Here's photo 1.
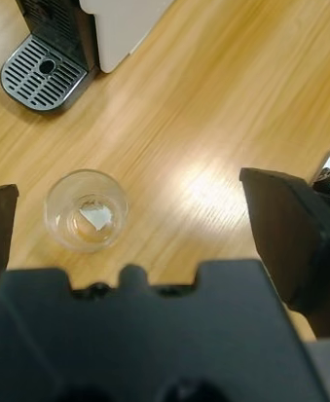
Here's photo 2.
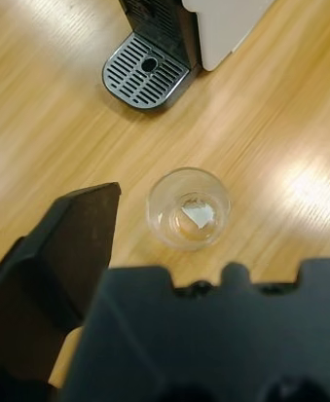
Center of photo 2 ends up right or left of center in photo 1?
left
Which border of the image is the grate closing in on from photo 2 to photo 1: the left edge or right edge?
left edge
